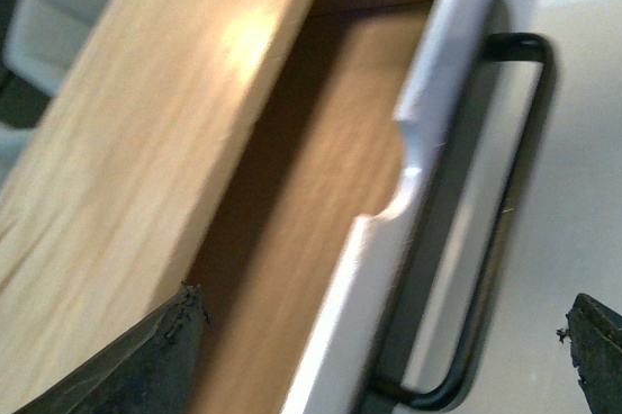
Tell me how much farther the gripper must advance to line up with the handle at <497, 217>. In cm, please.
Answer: 6.7 centimeters.
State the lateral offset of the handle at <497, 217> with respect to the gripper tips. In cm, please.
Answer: 5.1 centimeters right.
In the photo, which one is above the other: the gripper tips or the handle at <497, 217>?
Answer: The handle at <497, 217>.
